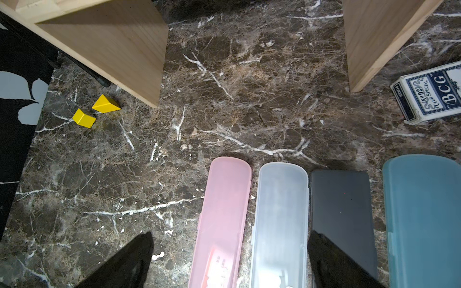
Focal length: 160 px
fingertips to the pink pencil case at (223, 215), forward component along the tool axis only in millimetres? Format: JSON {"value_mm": 127}
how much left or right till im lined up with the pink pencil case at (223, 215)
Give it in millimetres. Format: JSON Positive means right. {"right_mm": -9}
